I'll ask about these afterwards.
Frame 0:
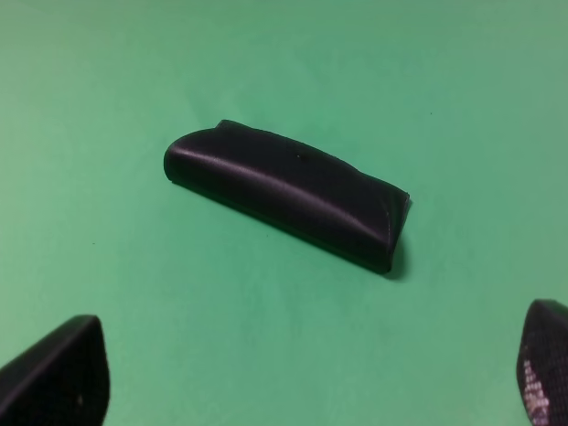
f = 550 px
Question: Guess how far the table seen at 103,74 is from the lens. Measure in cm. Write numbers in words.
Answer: Forty-six centimetres

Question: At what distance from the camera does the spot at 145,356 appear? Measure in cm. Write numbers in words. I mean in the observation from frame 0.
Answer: Thirty-three centimetres

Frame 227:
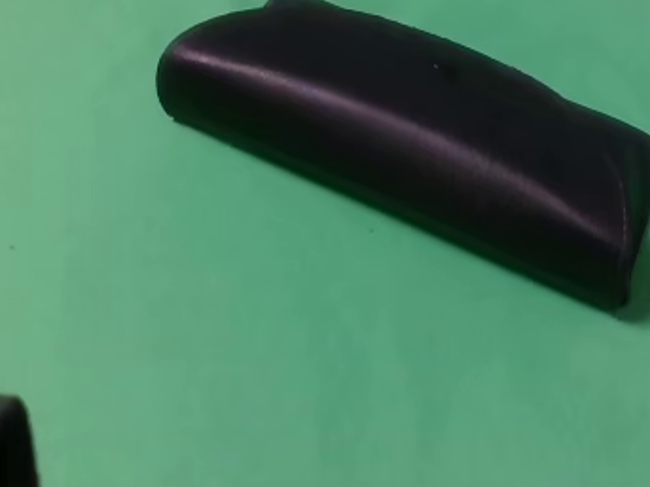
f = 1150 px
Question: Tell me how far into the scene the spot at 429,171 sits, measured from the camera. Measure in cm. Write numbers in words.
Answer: Thirty-six centimetres

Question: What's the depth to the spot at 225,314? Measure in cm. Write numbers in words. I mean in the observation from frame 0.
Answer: Thirty-five centimetres

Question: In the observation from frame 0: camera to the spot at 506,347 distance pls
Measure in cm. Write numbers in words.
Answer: Thirty-four centimetres

